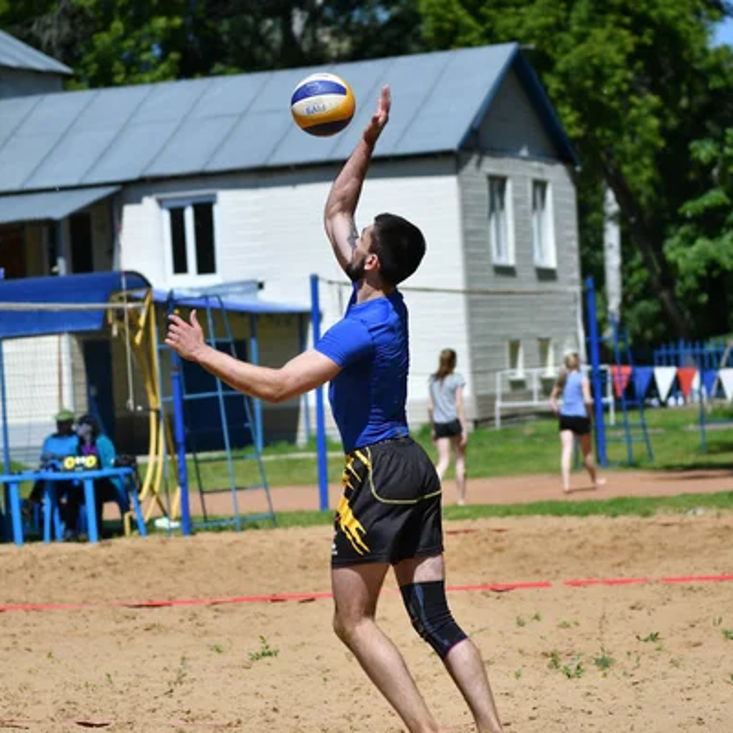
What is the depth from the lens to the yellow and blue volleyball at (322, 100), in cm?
783.2
